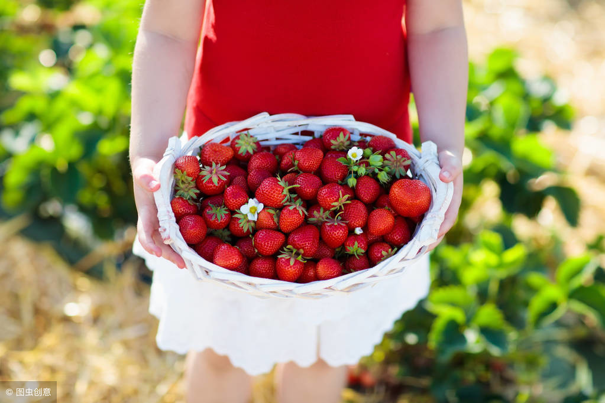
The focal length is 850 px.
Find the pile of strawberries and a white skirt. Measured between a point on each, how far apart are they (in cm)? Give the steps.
Pile of strawberries: pixel (298, 205), depth: about 91.2 cm
White skirt: pixel (275, 318), depth: about 101.1 cm
Difference in the image plane: about 13.8 cm
Depth difference = 101.1 - 91.2 = 9.9 cm
Total distance = sqrt(difference in the image plane^2 + depth difference^2) = sqrt(13.8^2 + 9.9^2) = 17.0 cm
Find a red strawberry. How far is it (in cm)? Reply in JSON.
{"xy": [410, 197], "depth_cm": 88.9}
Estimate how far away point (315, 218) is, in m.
0.920
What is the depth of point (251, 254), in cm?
91.0
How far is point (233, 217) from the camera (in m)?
0.911
